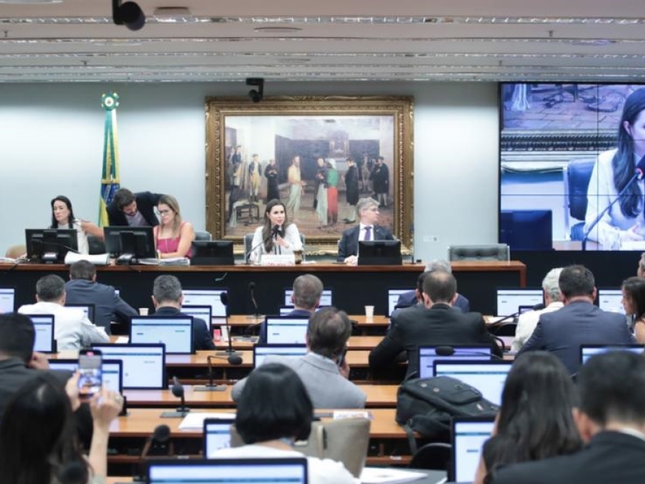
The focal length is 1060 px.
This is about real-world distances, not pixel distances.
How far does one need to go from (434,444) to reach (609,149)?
11700mm

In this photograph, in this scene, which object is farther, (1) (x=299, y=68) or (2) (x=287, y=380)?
(1) (x=299, y=68)

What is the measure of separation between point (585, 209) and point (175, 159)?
6.19m

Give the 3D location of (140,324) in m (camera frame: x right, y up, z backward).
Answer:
(-1.23, -0.56, -7.27)

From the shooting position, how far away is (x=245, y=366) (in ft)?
24.0

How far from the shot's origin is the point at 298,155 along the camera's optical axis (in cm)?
1599

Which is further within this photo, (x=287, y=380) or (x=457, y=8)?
(x=457, y=8)

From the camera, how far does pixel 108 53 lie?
13.1 metres

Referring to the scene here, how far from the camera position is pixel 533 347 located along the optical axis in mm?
6321

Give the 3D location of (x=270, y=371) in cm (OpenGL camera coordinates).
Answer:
(-16, -40, -329)

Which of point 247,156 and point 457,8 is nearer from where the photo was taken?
point 457,8

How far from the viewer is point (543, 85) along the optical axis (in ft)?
50.9

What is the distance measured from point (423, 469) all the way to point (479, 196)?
11678mm

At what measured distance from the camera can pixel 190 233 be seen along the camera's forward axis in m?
11.8

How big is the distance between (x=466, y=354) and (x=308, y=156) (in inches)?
394

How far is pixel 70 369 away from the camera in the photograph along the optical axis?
5.34 metres

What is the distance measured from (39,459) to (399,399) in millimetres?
2538

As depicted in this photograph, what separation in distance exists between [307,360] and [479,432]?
1.12 meters

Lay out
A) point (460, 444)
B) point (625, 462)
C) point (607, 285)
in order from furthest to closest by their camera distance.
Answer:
point (607, 285)
point (460, 444)
point (625, 462)

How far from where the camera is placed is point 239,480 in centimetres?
299

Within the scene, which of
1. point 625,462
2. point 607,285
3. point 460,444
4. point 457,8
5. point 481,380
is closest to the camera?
point 625,462

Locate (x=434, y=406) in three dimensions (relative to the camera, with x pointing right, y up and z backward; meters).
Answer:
(0.52, -0.76, -4.94)

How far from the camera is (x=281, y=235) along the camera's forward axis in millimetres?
11661
